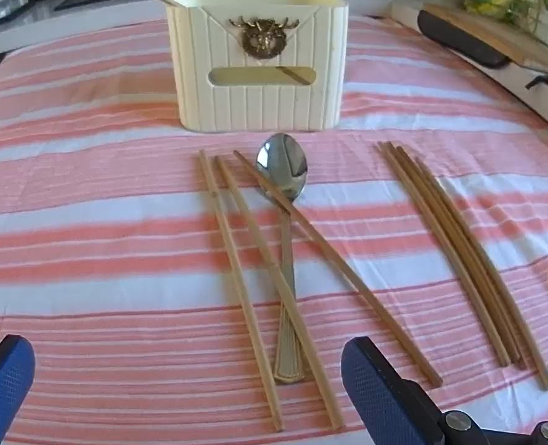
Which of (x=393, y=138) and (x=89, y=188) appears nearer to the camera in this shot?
(x=89, y=188)

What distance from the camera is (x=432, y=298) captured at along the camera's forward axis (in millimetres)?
229

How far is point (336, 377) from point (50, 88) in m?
0.497

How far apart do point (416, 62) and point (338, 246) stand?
44.9 cm

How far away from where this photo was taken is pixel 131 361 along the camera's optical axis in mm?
182

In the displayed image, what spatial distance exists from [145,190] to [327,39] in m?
0.202

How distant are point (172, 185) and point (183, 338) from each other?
0.446 ft

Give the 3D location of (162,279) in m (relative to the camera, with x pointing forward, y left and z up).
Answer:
(0.225, 0.068, -0.035)

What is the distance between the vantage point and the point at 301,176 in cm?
29.1

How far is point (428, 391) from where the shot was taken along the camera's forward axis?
0.595ft

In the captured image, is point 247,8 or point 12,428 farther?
point 247,8

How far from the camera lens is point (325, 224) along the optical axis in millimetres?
272

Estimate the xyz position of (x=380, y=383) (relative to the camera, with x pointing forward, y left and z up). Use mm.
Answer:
(91, -30, -41)

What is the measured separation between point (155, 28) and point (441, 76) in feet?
1.700

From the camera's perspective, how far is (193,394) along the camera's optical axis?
172 millimetres

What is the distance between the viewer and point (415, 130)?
1.258 feet

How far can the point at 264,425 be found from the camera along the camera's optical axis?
0.164 meters

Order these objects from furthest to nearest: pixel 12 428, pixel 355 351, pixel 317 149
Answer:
pixel 317 149 → pixel 12 428 → pixel 355 351

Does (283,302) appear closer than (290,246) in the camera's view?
Yes

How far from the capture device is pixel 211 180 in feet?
0.977

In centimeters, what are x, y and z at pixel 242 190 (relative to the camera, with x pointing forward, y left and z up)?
(29.3, 2.4, 2.5)

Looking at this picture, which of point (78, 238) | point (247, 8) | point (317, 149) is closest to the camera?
point (78, 238)

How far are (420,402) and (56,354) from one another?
7.32 inches
